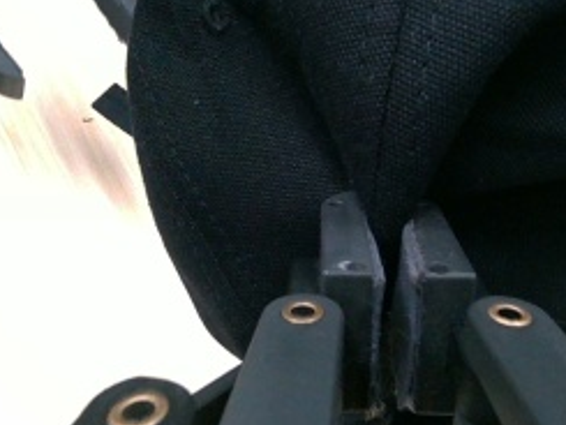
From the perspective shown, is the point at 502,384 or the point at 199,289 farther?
the point at 199,289

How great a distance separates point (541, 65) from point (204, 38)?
69 millimetres

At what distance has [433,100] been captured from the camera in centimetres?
7.9

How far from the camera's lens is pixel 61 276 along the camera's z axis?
30.0 centimetres

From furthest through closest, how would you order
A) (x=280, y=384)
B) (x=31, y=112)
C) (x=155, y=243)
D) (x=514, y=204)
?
1. (x=31, y=112)
2. (x=155, y=243)
3. (x=514, y=204)
4. (x=280, y=384)

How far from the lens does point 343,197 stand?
9.7 centimetres

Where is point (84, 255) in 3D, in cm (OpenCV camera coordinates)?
(-11.8, 2.5, 31.1)

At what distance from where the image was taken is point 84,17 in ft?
1.76

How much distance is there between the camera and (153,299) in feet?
0.95

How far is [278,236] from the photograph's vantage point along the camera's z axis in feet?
0.34

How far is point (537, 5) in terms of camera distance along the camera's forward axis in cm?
7.5

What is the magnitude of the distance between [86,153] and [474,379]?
358mm

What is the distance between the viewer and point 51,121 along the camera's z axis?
0.41 m

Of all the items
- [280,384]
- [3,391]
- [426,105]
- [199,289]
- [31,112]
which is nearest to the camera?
[280,384]

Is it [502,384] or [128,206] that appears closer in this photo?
[502,384]

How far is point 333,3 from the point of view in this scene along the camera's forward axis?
8.3cm

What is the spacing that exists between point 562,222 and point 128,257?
0.851 ft

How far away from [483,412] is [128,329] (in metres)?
0.24

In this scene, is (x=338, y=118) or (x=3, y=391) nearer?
(x=338, y=118)

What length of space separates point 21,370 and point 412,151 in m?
0.25

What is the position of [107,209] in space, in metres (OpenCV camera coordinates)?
(-0.114, -0.003, 0.339)

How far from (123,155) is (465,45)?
33.6 centimetres

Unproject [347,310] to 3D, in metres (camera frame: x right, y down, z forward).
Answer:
(0.010, 0.015, 0.077)
